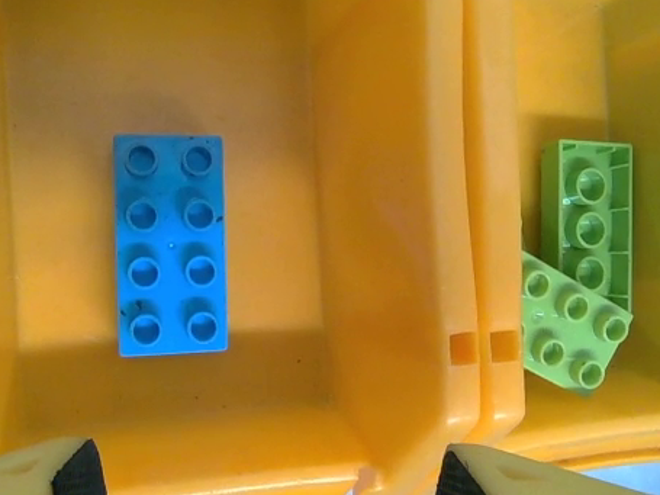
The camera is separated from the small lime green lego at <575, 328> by 184 mm.
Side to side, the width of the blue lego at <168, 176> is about 31 mm.
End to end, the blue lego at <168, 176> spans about 63 mm.
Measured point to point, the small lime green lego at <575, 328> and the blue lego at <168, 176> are 138 mm apart.
